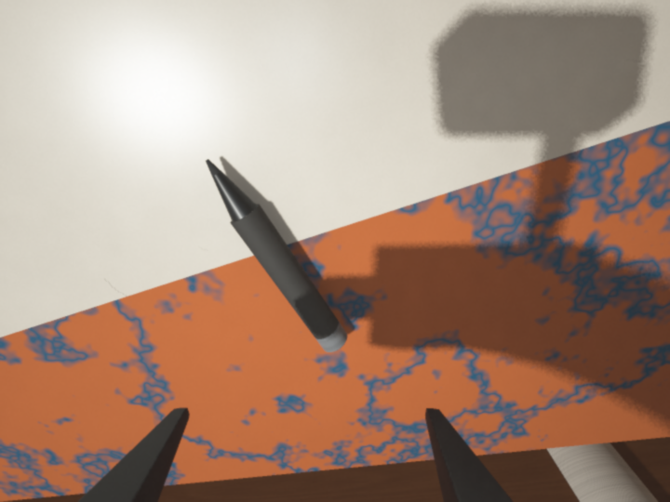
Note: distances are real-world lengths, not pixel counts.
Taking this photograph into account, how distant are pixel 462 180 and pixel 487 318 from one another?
0.278ft

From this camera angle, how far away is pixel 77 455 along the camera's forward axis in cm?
22.9

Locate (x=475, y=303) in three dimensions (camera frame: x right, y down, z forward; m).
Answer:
(0.078, 0.029, 0.184)

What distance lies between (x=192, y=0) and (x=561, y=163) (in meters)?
0.168

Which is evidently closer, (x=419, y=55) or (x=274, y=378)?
(x=419, y=55)

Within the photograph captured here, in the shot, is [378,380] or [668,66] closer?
[668,66]

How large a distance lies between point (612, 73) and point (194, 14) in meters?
0.169

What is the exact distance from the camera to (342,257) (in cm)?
16.9

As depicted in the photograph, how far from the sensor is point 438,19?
0.126 m

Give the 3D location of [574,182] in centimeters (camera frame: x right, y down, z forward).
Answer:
(11.4, -3.2, 15.5)

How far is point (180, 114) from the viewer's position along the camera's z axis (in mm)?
137

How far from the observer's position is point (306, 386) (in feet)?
0.679

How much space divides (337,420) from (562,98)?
22.0cm

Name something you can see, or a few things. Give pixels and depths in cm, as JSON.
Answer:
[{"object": "marker", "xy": [279, 262], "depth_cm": 15.2}]

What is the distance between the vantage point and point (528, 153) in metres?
0.149

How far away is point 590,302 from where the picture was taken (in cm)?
18.6

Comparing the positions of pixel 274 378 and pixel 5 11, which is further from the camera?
pixel 274 378

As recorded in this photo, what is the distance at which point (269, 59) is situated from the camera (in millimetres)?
130
